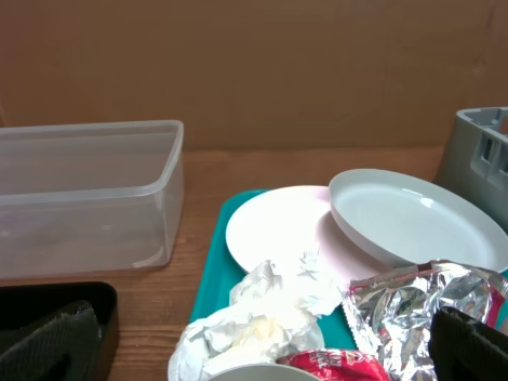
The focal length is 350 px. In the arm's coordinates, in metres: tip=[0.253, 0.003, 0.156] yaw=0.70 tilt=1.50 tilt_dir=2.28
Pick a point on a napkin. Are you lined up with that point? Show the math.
Napkin: pixel (254, 318)
Where the gripper would land, going straight down: below the image
Offset right in the image ≈ -0.007 m
Offset up in the image ≈ 0.103 m
Image right, in the arm's axes = (cos(yaw), sin(yaw)) = (cos(0.70), sin(0.70)) = (0.765, 0.644)
Image up, in the arm's axes = (-sin(yaw), cos(yaw)) = (-0.644, 0.765)
Move = offset right × image right + offset up × image up = -0.007 × (0.765, 0.644) + 0.103 × (-0.644, 0.765) = (-0.072, 0.074) m
Target = tip + move = (0.253, 0.003) + (-0.072, 0.074) = (0.181, 0.077) m
Length of the move = √((-0.072)² + 0.074²) = 0.103 m
Lined up (within 0.02 m)? 0.103 ≥ 0.02, so no
